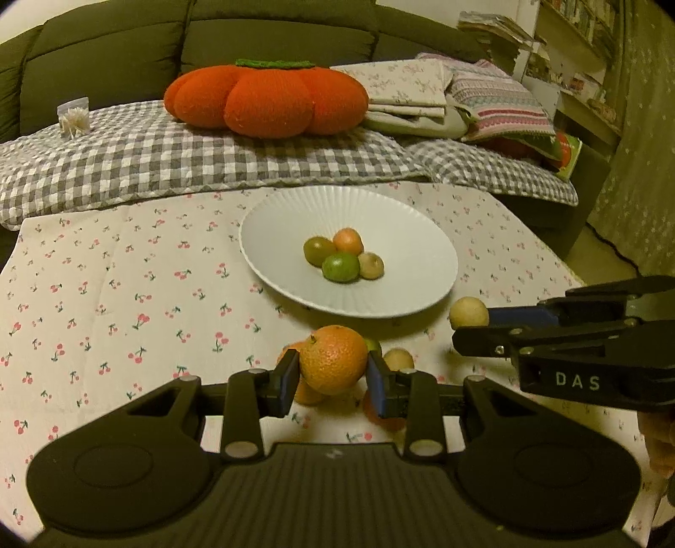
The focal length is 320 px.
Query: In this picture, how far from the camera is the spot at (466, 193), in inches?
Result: 19.8 inches
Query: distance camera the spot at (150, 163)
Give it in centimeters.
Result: 35.9 centimeters
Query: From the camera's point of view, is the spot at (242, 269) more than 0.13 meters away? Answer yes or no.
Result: yes
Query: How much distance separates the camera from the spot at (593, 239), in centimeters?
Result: 151.4 centimeters
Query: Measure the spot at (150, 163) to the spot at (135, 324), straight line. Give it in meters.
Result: 0.254 meters
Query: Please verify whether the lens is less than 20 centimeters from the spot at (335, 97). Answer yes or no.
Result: no
